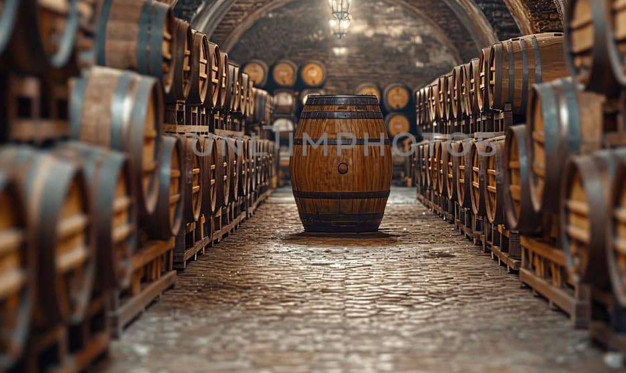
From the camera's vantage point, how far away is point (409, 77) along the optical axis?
21.5 m

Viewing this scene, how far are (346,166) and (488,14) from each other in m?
7.04

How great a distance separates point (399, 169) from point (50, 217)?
17.3 m

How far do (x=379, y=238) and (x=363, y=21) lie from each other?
13.9 meters

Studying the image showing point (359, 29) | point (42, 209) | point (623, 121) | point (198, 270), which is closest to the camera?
point (42, 209)

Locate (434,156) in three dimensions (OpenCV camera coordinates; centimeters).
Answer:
(135, -33, 1004)

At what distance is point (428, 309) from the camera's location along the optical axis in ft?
15.5

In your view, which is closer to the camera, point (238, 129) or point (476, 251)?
point (476, 251)

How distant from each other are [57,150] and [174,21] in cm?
240

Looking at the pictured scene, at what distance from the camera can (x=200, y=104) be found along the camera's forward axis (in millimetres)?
7192

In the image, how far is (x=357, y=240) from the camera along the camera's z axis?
7.99m

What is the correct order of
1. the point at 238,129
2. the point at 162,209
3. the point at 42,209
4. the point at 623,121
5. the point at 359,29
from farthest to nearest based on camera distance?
the point at 359,29, the point at 238,129, the point at 162,209, the point at 623,121, the point at 42,209

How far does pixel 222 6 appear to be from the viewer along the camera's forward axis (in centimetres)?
1684

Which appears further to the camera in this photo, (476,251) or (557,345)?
(476,251)

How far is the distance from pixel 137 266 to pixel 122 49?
1.41m

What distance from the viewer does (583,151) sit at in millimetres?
4402

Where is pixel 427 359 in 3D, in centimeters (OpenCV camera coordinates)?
(46, 69, 366)

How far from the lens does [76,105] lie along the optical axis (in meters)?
4.18

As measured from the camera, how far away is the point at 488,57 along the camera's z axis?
692 centimetres

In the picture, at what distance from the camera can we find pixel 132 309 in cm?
436

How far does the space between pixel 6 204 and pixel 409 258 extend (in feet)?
14.8

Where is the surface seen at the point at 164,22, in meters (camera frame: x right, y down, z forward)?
(-0.87, -0.97, 5.34)

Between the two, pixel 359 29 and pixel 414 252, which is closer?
pixel 414 252
